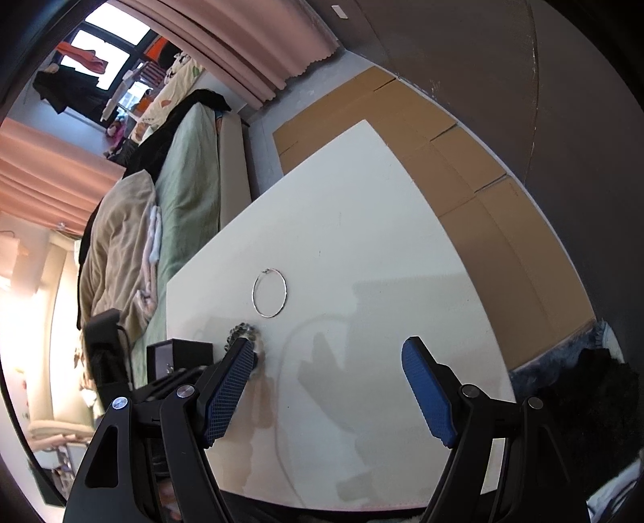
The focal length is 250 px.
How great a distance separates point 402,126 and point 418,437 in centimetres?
92.2

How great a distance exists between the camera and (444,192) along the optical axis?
618mm

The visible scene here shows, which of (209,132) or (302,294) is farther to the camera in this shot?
(209,132)

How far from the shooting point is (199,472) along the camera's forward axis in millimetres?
41

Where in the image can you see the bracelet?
(242,333)

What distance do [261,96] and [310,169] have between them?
4.737 ft

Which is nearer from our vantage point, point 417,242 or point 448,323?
point 448,323

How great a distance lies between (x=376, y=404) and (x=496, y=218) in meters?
0.596

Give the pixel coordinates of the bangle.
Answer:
[270, 293]

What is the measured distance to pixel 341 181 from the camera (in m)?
0.237

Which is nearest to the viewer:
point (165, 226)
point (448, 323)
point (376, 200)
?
point (448, 323)

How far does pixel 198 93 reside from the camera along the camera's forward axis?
35.23 inches

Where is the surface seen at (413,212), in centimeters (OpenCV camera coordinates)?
(7.0, -5.1, 18.6)

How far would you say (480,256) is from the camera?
53.2 cm

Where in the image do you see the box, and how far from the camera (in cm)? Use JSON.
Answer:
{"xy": [179, 354], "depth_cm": 24.5}

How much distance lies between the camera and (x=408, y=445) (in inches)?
5.60

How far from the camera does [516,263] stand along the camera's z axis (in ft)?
1.558

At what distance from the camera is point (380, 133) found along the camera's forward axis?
0.793m

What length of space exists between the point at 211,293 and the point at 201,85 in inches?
62.05

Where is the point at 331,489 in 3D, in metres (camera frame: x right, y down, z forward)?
(0.005, 0.187, 0.159)
